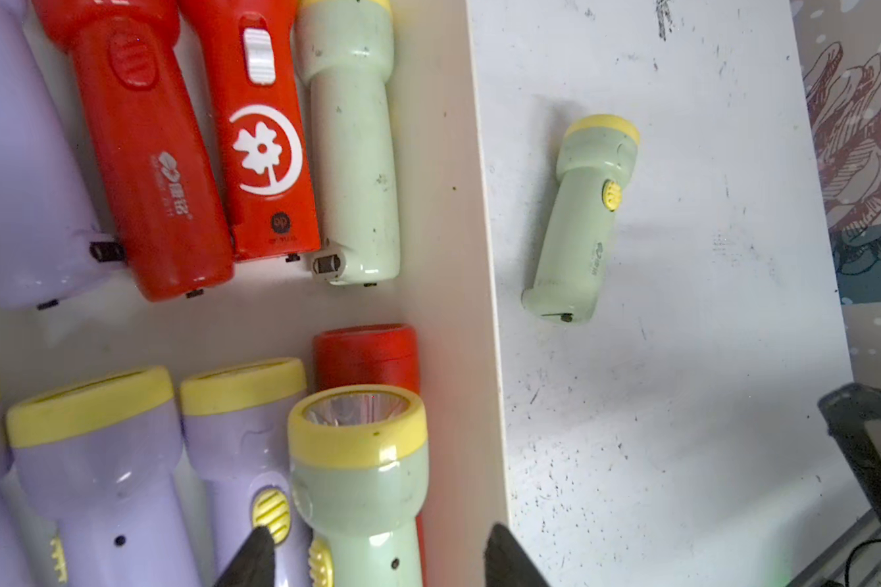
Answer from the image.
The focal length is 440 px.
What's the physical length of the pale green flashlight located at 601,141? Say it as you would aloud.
one hundred twenty-three millimetres
